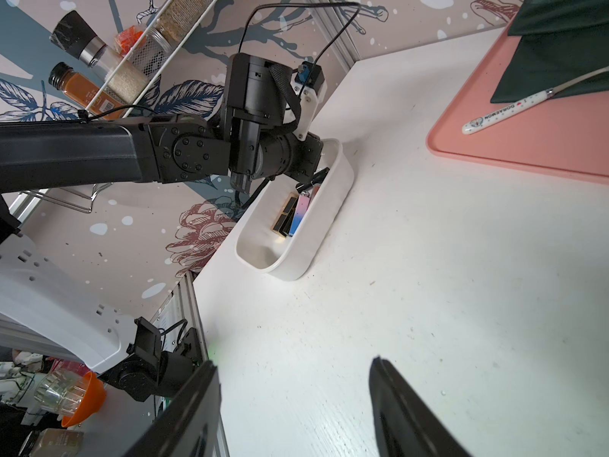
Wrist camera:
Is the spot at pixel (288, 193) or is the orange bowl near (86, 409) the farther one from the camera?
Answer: orange bowl near (86, 409)
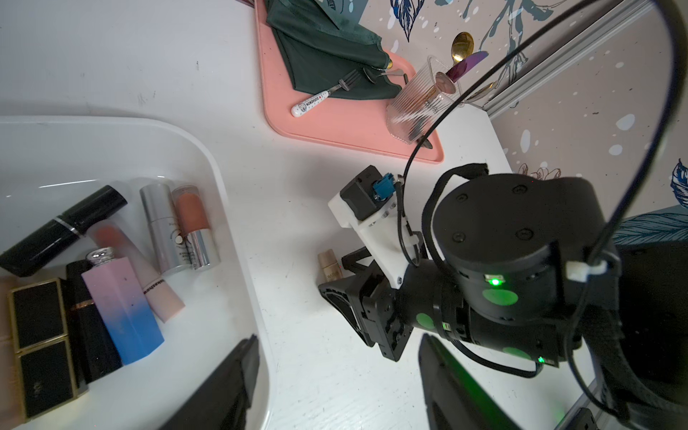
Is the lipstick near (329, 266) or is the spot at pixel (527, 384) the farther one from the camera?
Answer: spot at pixel (527, 384)
